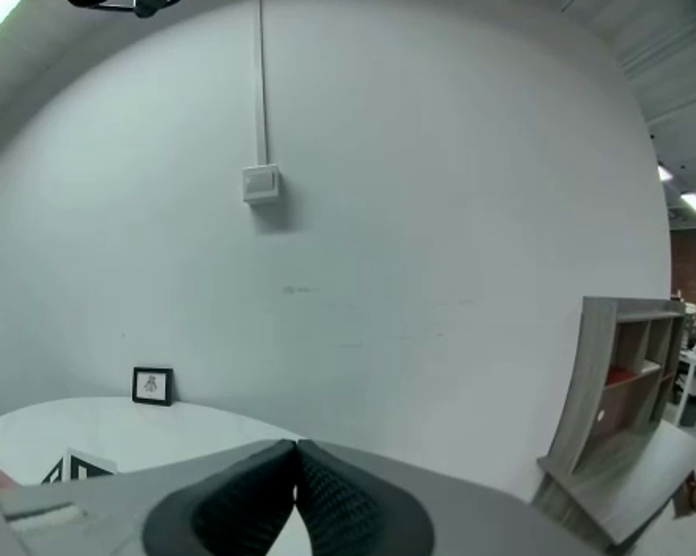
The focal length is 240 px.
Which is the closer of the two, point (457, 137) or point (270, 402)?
point (270, 402)

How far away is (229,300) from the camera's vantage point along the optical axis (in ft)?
1.88

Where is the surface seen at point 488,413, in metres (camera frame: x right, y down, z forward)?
(0.457, 0.393, 0.633)

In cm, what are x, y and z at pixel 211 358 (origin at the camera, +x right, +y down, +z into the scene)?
(-37.7, 21.8, 56.2)

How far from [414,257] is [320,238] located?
0.792 ft

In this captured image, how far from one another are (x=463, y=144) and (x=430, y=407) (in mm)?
740

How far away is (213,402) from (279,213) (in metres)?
0.57

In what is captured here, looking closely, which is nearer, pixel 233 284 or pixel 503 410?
pixel 233 284

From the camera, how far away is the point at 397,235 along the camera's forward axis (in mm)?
614

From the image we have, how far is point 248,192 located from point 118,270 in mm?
498

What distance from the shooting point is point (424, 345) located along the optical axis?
615 mm

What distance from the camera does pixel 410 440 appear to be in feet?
1.99

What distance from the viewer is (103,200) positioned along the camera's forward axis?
54.0 cm

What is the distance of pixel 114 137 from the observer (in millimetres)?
546

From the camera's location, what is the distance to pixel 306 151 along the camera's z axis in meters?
0.60

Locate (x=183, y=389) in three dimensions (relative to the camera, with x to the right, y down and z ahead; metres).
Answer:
(-0.490, 0.328, 0.550)

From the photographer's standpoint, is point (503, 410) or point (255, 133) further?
point (503, 410)

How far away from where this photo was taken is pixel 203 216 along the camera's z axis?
57.1cm

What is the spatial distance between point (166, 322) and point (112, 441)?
380mm

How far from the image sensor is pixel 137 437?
0.37 meters

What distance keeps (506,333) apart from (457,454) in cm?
40.6
